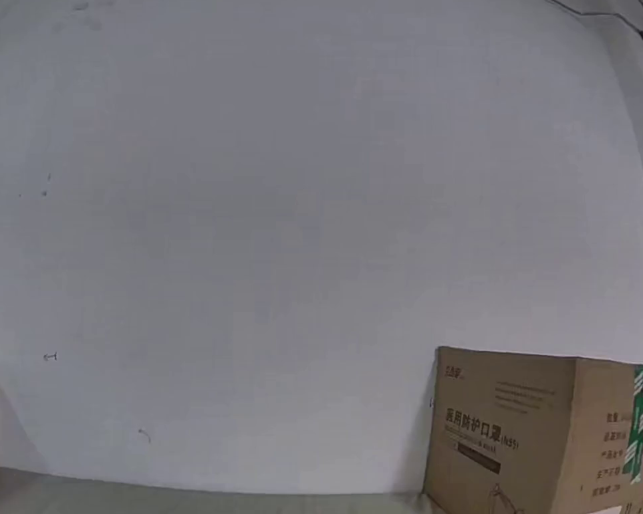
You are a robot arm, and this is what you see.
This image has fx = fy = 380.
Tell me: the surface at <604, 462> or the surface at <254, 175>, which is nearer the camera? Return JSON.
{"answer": "surface at <604, 462>"}

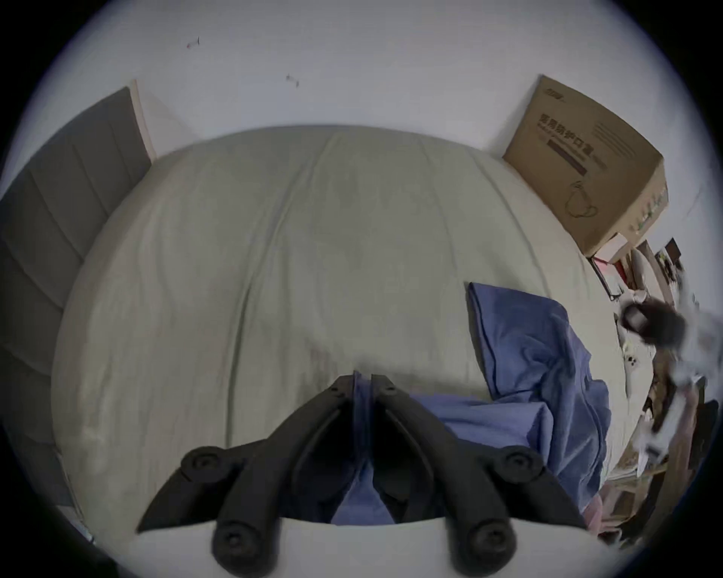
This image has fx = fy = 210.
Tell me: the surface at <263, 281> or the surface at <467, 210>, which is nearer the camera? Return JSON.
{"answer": "surface at <263, 281>"}

